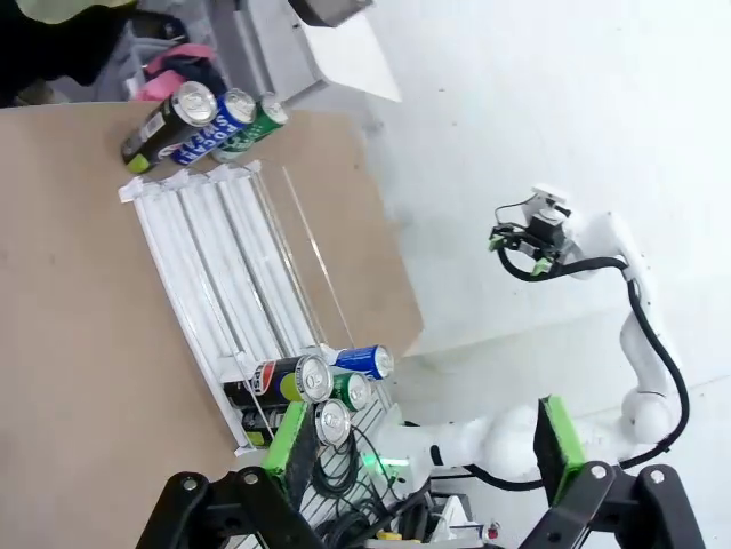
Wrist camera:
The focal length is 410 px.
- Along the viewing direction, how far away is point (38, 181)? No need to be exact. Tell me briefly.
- Roughly 34 cm.
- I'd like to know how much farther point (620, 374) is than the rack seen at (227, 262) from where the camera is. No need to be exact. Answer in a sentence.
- Point (620, 374) is farther by 112 cm.
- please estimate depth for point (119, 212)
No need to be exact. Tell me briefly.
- Maybe 43 cm.
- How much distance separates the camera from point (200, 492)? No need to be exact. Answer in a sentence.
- Its depth is about 9 cm.
